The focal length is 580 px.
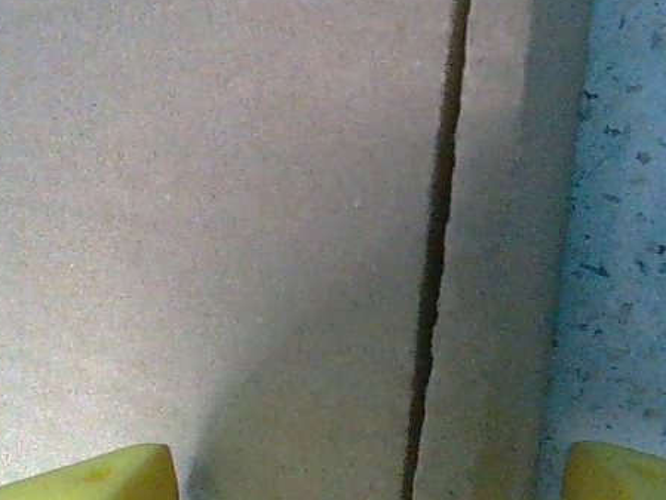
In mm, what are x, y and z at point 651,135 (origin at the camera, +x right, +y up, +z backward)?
(60, 21, -105)

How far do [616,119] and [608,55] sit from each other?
1.3cm

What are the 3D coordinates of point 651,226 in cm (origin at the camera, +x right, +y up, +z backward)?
(6.0, 0.4, -10.6)

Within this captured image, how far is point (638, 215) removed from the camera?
0.107 metres

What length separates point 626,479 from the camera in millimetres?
73

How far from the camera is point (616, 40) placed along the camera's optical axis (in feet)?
0.357

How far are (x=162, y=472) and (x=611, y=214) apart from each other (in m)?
0.092

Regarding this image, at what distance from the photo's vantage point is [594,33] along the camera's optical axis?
4.37 inches

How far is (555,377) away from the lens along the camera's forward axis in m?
0.115

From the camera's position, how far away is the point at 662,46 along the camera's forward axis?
0.105m

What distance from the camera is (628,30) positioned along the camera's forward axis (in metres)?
0.108

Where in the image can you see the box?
(180,165)

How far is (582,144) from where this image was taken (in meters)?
0.112
